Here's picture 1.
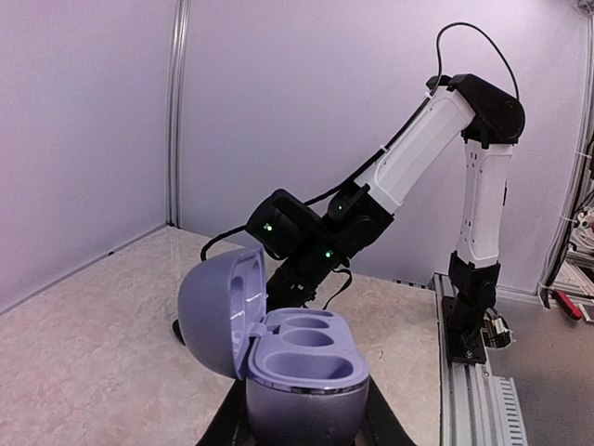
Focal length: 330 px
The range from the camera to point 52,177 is 517 millimeters.
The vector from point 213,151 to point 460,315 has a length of 696 millimeters.
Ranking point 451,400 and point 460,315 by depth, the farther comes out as point 460,315.
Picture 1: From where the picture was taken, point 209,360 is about 75 millimeters away.
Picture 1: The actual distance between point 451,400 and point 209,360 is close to 441 millimeters.
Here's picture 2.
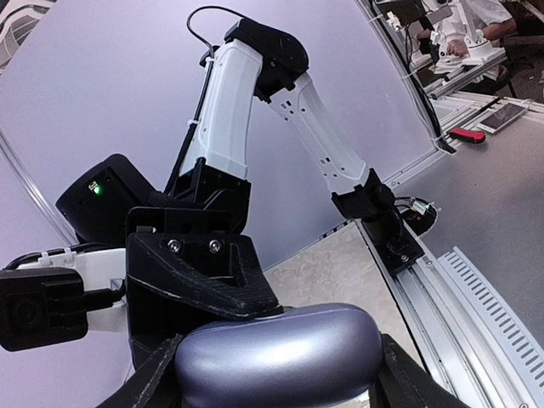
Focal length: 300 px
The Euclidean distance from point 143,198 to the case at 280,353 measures 187 millimeters.
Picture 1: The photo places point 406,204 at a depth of 716 millimeters.
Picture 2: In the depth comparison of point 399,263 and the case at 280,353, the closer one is the case at 280,353.
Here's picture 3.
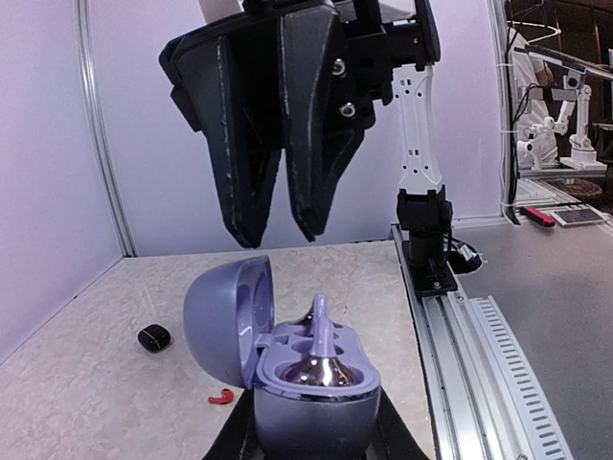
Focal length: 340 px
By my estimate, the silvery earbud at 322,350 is 68 millimeters from the camera.
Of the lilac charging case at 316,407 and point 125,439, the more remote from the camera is point 125,439.
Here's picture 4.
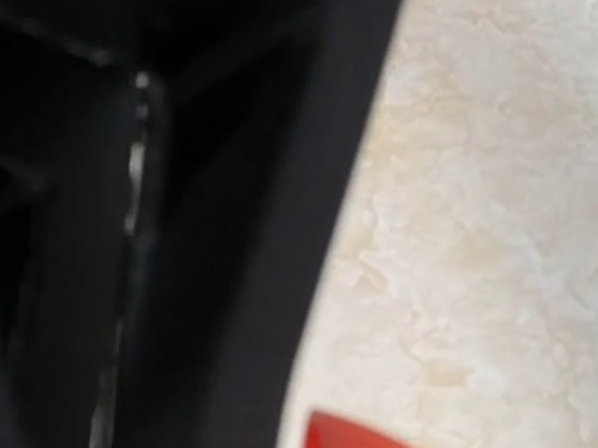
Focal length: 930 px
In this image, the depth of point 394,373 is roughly 380 millimeters.
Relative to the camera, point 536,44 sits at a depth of 538 millimeters.
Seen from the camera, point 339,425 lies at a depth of 91 millimeters.
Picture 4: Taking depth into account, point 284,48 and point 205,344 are 25 millimeters apart.
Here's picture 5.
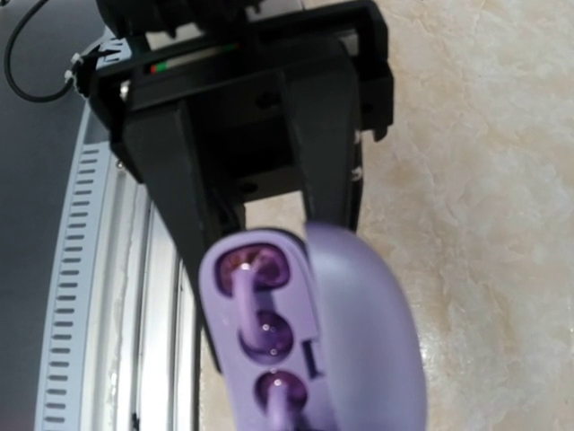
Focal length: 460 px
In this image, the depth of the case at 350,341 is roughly 80 millimeters.
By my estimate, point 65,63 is 468 millimeters from the camera.
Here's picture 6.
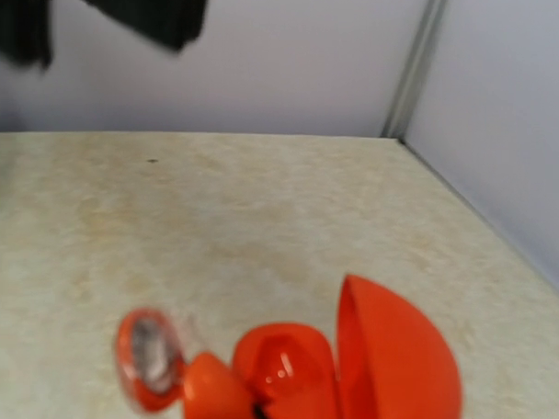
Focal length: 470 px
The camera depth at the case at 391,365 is 68 millimeters.
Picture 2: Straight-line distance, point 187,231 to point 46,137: 809 millimeters.
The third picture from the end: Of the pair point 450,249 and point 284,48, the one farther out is point 450,249.
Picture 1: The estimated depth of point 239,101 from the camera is 767 millimeters.
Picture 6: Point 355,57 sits 823 millimeters from the camera.
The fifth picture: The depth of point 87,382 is 326 millimeters.
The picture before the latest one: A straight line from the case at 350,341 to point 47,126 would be 447 millimeters long.
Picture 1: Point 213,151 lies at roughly 833 millimeters from the camera.
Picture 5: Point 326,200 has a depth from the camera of 117 millimeters.
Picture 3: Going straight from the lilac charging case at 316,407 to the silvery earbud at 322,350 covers 14 millimeters.
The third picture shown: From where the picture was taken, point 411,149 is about 492 millimeters away.
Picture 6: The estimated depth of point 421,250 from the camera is 600 millimeters.
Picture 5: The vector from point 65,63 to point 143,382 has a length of 355 millimeters.
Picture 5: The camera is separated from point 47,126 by 431 millimeters.
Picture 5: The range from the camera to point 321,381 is 98 millimeters.
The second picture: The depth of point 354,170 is 449 millimeters.
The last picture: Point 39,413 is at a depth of 307 millimeters.
